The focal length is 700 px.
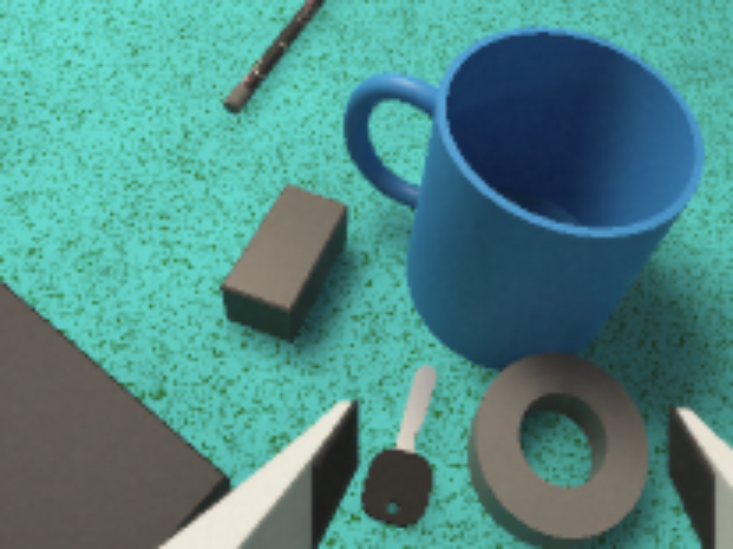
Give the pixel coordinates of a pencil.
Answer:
(281,44)

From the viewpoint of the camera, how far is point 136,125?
13.16 inches

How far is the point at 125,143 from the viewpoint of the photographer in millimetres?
329

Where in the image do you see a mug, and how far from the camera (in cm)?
(550, 157), 29.5 cm

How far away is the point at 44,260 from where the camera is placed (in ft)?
0.99

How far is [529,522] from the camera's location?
23.8 cm

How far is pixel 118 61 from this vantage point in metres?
0.35

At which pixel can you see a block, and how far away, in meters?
[285, 263], 0.271 meters

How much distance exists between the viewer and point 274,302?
263 millimetres

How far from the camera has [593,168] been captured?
283mm

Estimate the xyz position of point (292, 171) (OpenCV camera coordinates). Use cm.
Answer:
(-3.1, -4.9, 32.5)

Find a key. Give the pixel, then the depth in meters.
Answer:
(401,465), 0.262 meters

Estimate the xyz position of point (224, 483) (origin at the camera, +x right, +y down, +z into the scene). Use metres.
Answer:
(-0.035, 0.053, 0.214)

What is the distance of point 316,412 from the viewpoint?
0.899 feet
